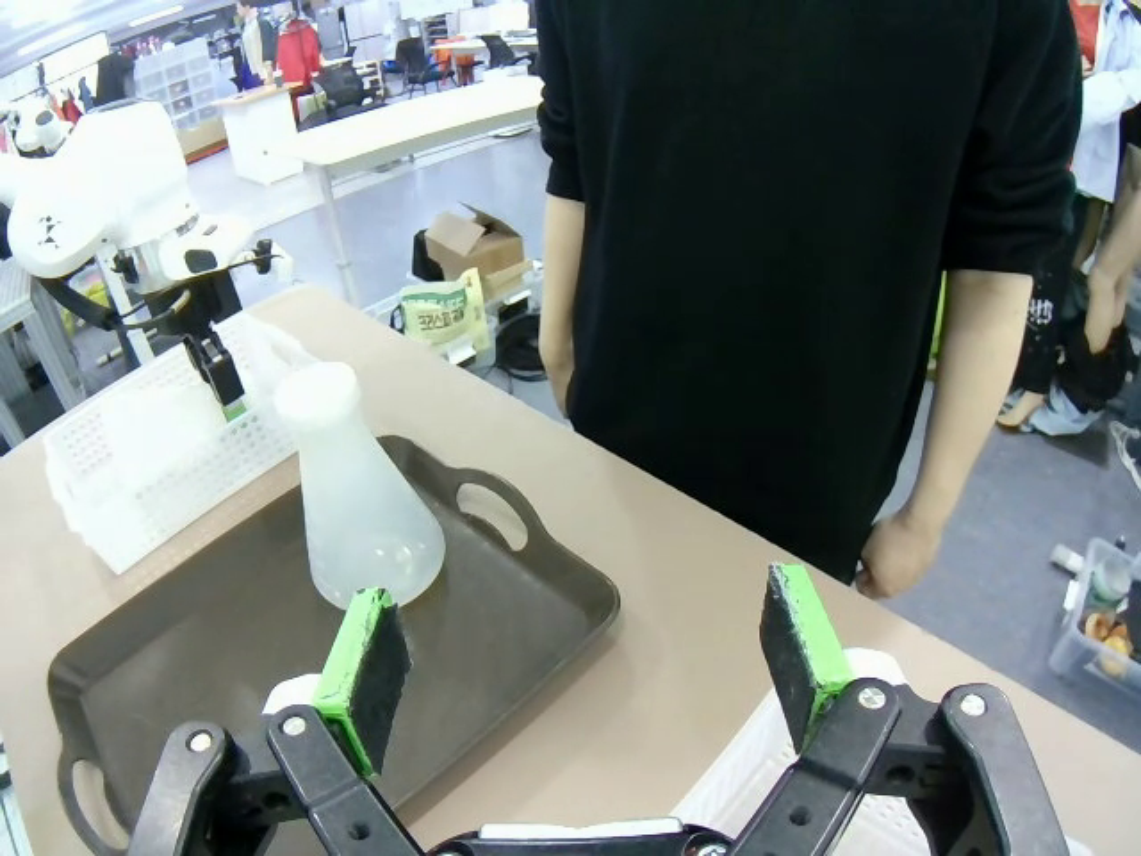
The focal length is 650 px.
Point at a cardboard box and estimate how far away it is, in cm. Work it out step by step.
Location: (482, 241)
Edges: (429, 256), (512, 229)
Apparent span = sqrt((512 - 429)^2 + (256 - 229)^2) = 87 px
Actual span ≈ 32.5 cm
Distance = focal length * actual span / apparent span = 650 * 32.5 / 87 = 242.8 cm
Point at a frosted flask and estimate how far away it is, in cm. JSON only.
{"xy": [375, 534], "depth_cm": 41.3}
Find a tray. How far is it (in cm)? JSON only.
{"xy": [236, 623], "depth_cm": 43.9}
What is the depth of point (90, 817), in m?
0.297
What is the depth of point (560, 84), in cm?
47.8
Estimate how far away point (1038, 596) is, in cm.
126.0
